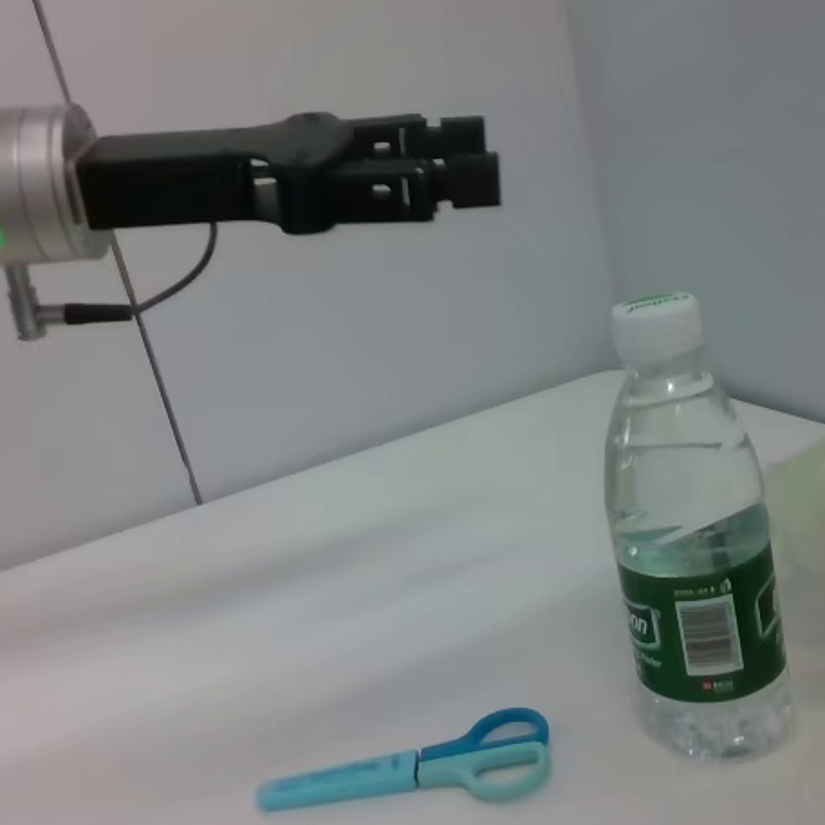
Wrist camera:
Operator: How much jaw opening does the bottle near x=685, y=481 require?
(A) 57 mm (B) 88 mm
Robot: (A)
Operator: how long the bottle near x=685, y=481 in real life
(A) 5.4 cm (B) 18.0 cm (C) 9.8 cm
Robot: (B)
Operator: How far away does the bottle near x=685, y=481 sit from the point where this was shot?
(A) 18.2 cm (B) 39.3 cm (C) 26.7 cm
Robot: (B)
